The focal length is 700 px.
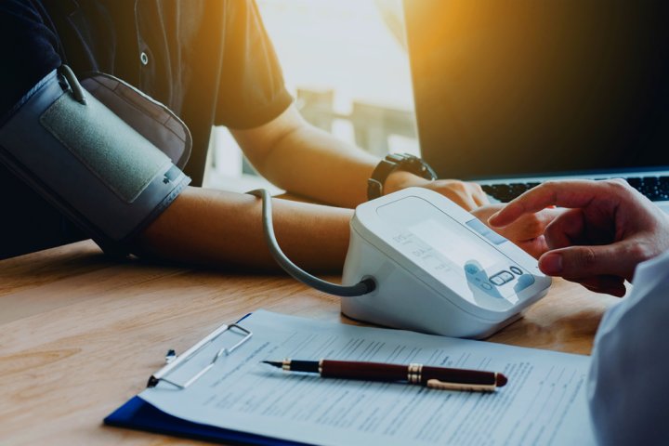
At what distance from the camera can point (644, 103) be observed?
104 cm

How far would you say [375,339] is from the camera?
23.9 inches

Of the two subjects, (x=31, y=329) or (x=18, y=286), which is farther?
(x=18, y=286)

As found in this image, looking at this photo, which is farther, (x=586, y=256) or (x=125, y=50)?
(x=125, y=50)

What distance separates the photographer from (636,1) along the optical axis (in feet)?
3.33

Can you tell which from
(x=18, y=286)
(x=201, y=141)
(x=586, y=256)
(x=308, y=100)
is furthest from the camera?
(x=308, y=100)

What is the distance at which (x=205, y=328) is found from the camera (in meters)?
0.65

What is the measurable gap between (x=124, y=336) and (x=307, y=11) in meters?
2.13

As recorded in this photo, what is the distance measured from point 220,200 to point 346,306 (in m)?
0.28

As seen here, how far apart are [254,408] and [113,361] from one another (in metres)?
0.16

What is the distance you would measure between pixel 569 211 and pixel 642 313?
16.6 inches

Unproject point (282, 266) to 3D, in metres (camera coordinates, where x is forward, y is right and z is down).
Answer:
(0.70, -0.05, 0.04)

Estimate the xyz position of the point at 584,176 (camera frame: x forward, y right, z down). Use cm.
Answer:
(107, 38, -7)

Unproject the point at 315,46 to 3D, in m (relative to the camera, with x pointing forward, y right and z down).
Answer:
(2.65, -0.07, -0.67)

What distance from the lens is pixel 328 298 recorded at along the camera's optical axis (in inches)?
28.8

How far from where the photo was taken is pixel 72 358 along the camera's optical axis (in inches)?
22.9

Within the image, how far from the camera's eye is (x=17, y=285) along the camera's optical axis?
2.61 feet

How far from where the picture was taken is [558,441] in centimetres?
43

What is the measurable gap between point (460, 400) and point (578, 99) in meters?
0.72

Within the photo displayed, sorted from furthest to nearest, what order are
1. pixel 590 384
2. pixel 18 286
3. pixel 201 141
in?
pixel 201 141 > pixel 18 286 > pixel 590 384

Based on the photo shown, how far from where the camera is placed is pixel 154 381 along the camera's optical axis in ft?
1.69

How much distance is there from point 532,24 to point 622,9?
127mm

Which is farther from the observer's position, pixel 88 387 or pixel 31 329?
pixel 31 329
